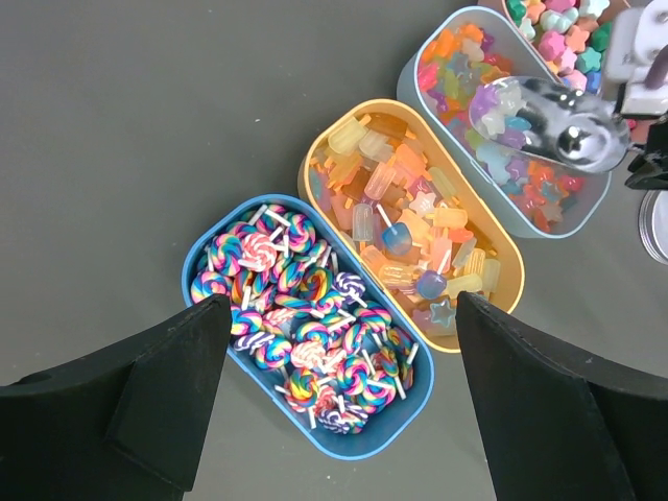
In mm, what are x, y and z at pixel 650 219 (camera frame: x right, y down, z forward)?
(299, -30, 387)

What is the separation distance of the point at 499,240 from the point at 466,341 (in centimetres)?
20.1

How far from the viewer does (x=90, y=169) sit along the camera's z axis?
0.888 ft

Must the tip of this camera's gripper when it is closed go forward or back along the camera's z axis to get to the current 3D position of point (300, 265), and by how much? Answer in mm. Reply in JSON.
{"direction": "forward", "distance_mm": 127}

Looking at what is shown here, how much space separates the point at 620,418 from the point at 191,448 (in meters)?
0.102

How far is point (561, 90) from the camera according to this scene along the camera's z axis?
28.7cm

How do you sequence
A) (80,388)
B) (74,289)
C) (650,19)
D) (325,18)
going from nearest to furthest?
(80,388), (650,19), (74,289), (325,18)

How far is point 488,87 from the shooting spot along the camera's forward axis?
297 millimetres

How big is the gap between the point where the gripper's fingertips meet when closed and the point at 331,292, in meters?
0.139

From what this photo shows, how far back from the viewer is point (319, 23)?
1.018 ft

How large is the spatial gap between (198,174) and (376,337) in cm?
17.7

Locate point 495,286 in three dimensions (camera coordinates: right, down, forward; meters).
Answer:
(0.124, 0.028, 0.324)

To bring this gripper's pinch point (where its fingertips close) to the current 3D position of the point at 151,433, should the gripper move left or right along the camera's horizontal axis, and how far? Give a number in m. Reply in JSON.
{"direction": "left", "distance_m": 0.042}

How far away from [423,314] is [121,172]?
0.241 m

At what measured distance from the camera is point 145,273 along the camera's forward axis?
0.280m

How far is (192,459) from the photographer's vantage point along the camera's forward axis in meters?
0.112

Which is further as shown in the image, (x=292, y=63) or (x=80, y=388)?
(x=292, y=63)

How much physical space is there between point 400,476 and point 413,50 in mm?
349

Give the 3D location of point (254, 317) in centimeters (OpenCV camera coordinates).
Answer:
(-5.3, 4.2, 25.4)

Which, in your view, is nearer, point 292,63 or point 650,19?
point 650,19

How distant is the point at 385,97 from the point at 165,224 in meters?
0.194

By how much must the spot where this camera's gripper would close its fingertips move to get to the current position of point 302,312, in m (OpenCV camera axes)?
(-0.028, 0.025, 0.146)

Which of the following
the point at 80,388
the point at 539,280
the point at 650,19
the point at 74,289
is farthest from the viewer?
the point at 539,280

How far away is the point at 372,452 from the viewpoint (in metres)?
0.278

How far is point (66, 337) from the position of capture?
26.8cm

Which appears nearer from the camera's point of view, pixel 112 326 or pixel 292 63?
pixel 112 326

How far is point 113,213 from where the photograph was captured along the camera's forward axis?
10.81 inches
